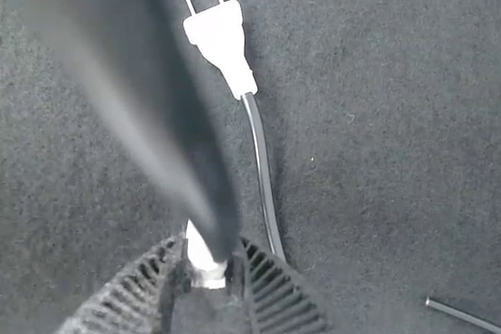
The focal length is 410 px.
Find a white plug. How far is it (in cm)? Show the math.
Pixel: (213, 29)
Edges: (197, 46), (243, 36)
Span in the image = √((243 − 197)² + (46 − 36)²) = 47 px
Physical span ≈ 2.0 cm
Distance from the camera = focal length × physical span / span in the image = 410 × 2.0 / 47 = 17.4 cm
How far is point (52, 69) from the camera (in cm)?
17.9
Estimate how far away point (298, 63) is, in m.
0.17
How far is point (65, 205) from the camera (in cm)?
17.9
